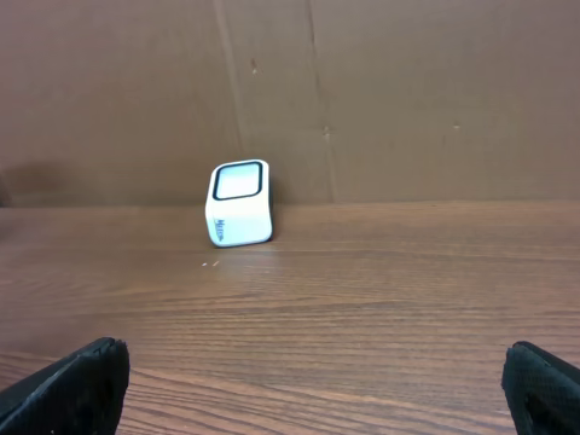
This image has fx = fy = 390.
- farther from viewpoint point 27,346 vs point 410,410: point 27,346
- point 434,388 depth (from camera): 29 centimetres
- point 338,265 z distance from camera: 48 centimetres
